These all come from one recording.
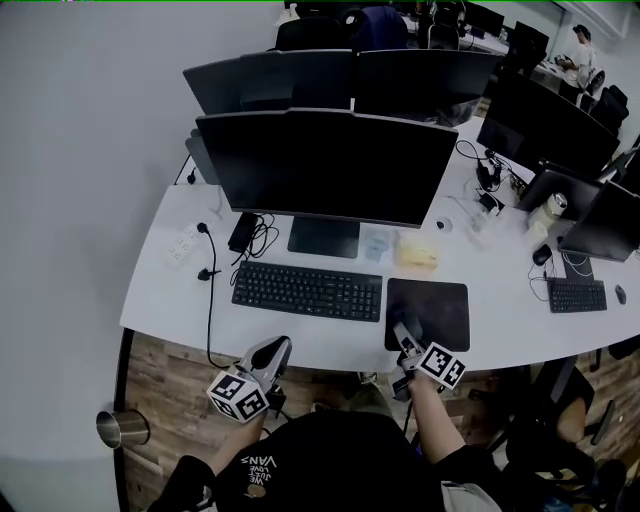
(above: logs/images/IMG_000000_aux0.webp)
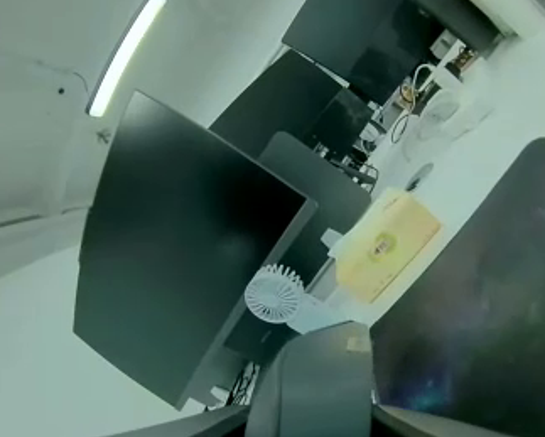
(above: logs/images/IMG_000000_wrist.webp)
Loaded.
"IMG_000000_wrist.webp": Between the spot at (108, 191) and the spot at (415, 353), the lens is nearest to the spot at (415, 353).
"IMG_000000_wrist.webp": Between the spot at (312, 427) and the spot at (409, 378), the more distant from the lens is the spot at (409, 378).
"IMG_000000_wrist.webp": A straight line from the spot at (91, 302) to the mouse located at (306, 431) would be 0.558 meters long.
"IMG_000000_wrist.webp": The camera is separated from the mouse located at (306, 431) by 0.059 meters.
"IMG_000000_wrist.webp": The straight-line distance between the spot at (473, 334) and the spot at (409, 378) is 0.055 meters.
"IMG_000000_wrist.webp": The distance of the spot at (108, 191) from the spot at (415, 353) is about 0.467 meters.
